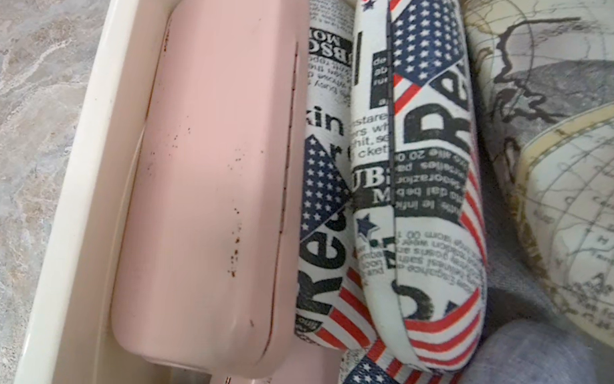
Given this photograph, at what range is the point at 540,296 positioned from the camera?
0.204 meters

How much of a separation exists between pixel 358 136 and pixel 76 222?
0.356ft

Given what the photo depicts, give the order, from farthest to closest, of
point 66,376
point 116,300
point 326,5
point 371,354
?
point 326,5 → point 371,354 → point 116,300 → point 66,376

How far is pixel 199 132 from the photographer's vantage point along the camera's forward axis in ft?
0.580

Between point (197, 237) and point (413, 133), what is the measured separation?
0.081 metres

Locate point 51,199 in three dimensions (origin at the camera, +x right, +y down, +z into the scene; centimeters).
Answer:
(-20.2, 0.8, 32.2)

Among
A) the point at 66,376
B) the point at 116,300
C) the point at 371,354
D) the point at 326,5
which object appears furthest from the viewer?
the point at 326,5

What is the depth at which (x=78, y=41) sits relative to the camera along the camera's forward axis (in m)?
0.377

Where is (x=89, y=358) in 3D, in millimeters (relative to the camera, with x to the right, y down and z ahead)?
(-79, 59, 154)

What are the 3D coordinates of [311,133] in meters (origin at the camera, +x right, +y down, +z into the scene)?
(0.000, -0.022, 0.196)

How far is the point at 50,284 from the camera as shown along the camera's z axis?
0.448 ft

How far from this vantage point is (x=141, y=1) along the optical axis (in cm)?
18.2

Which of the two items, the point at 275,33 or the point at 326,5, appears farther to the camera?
the point at 326,5

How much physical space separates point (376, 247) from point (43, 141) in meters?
0.301

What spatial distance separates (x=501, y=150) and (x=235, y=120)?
0.098 m

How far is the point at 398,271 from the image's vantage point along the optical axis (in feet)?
0.526

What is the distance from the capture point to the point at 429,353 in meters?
0.162

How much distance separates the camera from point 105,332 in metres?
0.166

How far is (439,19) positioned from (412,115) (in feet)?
0.127

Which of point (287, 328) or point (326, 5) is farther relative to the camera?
point (326, 5)

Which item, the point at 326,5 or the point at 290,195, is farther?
the point at 326,5

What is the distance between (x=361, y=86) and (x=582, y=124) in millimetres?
69

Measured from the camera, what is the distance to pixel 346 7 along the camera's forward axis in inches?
9.43
